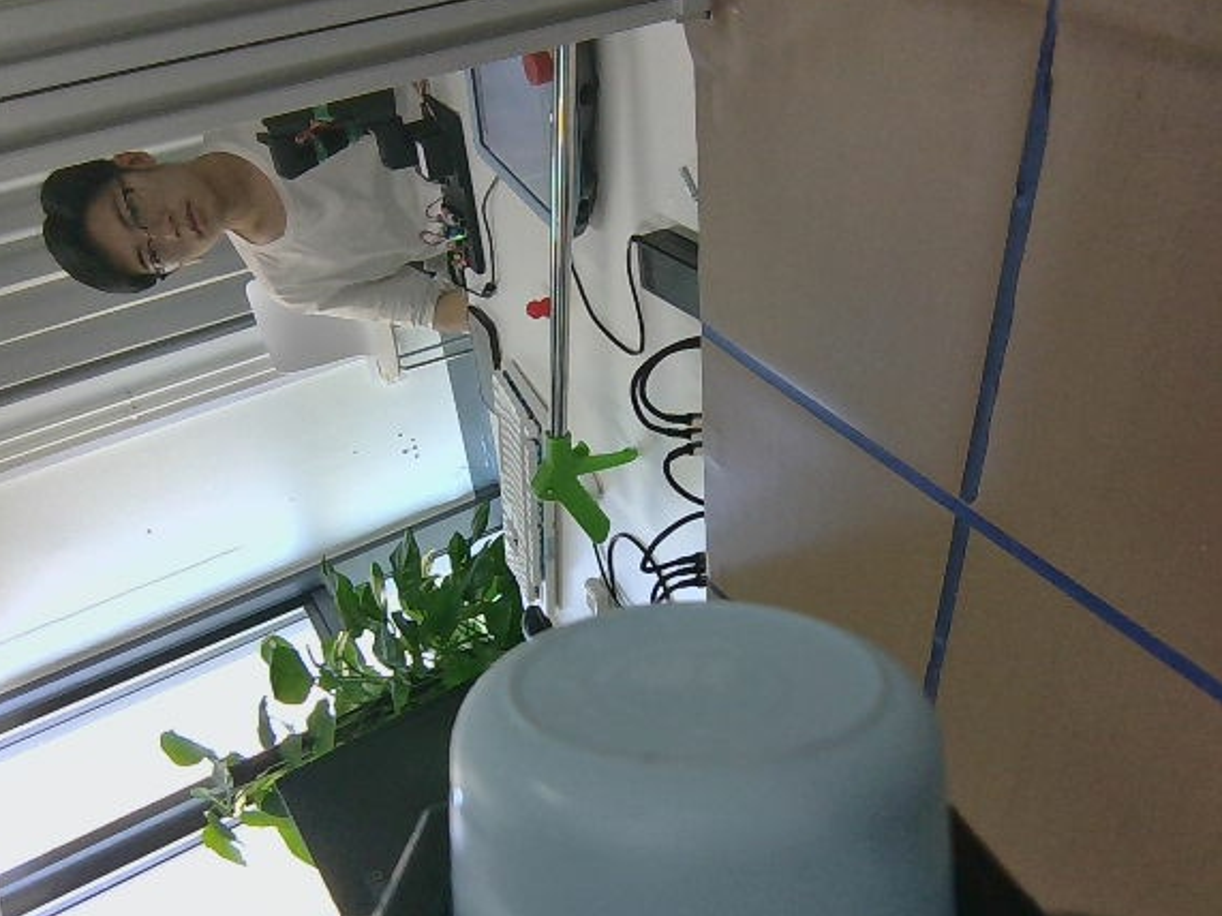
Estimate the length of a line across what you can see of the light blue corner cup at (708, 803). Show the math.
Actual size ≈ 5.3 cm
Endpoints: (452, 803), (944, 803)
Size in pixels = 944 − 452 = 492 px
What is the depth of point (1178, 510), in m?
0.401
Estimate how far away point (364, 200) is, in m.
1.517
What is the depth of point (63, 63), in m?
0.387
